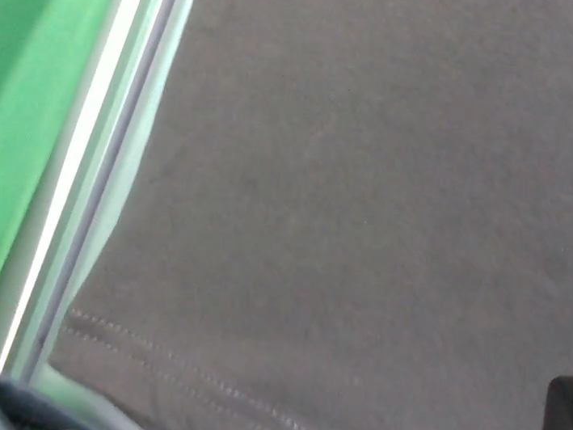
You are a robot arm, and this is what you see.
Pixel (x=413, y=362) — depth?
18.7 centimeters.
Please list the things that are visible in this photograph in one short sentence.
The photograph shows a dark grey-brown fabric with a stitched hem, a green surface, shiny metallic-looking strips, and a small dark object at the lower right edge.
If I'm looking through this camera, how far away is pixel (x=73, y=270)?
24.9 centimeters.
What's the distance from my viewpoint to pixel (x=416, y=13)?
19.8 centimeters.
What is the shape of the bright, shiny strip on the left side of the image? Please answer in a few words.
Long, narrow and straight
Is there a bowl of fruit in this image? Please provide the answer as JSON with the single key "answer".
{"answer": "no"}
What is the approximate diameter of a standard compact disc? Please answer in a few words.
About 12 centimetres
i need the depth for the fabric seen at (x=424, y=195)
19.2 centimeters.
